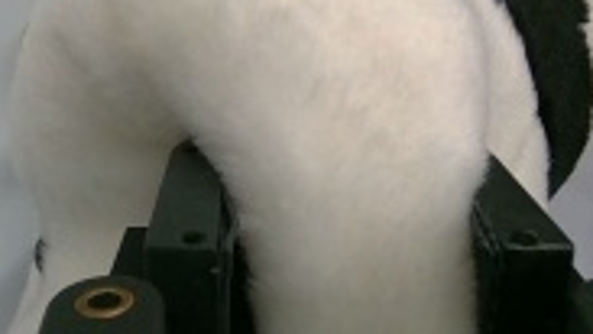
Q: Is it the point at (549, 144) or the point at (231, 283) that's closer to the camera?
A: Between the point at (549, 144) and the point at (231, 283), the one closer to the camera is the point at (231, 283).
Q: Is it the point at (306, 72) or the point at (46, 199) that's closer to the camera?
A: Between the point at (306, 72) and the point at (46, 199), the one closer to the camera is the point at (306, 72).
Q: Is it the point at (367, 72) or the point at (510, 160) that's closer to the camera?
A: Between the point at (367, 72) and the point at (510, 160), the one closer to the camera is the point at (367, 72).
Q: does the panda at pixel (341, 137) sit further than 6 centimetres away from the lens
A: Yep
